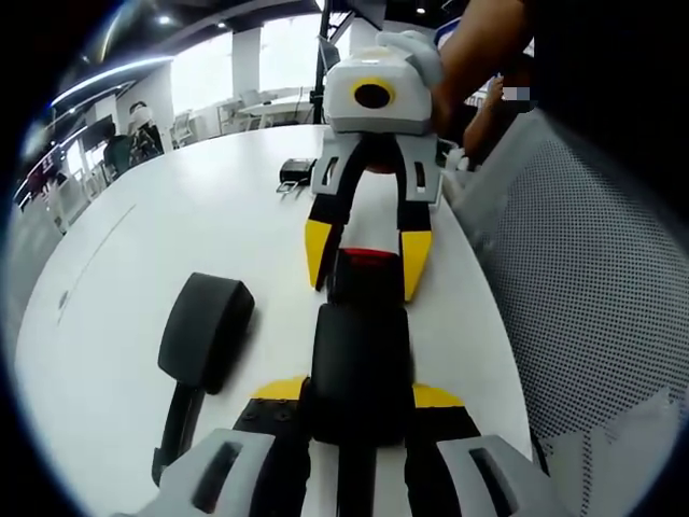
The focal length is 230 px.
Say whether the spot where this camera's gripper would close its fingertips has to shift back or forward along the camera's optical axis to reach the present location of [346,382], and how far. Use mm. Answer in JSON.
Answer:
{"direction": "back", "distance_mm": 19}

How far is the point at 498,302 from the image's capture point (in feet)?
0.63

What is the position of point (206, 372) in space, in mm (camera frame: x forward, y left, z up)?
(101, 85, -55)

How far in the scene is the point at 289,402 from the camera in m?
0.08

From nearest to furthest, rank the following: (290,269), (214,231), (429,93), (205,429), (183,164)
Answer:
(205,429) → (429,93) → (290,269) → (214,231) → (183,164)

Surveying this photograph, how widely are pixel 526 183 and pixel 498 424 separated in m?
0.22

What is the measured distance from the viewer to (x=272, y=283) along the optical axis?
0.17m

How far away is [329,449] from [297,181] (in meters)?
0.29

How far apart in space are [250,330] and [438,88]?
0.832ft

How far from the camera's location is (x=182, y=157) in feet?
1.48

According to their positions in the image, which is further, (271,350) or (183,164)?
(183,164)

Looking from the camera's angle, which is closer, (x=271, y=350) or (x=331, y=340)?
(x=331, y=340)

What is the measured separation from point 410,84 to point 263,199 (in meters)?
0.22

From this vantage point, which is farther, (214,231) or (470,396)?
(214,231)

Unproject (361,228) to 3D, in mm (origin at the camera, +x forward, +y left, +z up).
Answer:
(224, -5, 47)

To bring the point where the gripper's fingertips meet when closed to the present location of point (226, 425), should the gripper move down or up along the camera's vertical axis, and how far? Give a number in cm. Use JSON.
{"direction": "down", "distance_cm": 3.1}

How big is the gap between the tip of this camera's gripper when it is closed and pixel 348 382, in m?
0.02

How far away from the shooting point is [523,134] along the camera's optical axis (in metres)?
0.16

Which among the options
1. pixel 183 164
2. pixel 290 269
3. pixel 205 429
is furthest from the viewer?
pixel 183 164

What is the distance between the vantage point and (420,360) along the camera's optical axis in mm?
138

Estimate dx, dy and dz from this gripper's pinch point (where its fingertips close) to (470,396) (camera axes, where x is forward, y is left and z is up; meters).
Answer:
(0.004, -0.071, -0.020)

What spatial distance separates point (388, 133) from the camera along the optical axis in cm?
15.6

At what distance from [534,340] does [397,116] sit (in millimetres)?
205

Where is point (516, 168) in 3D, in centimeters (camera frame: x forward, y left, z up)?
(18.5, -17.7, 11.9)

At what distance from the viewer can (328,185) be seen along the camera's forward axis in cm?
16.5

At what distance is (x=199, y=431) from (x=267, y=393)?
2.85 inches

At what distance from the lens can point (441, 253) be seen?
20.7cm
